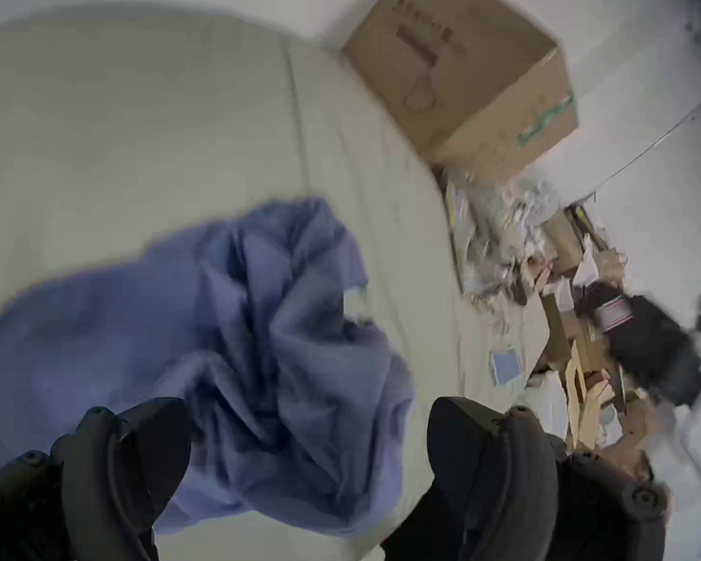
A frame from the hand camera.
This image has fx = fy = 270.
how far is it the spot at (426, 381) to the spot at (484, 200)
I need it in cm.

49

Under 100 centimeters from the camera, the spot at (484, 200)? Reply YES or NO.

YES

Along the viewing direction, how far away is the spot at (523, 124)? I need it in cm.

62

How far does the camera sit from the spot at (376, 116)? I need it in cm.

60

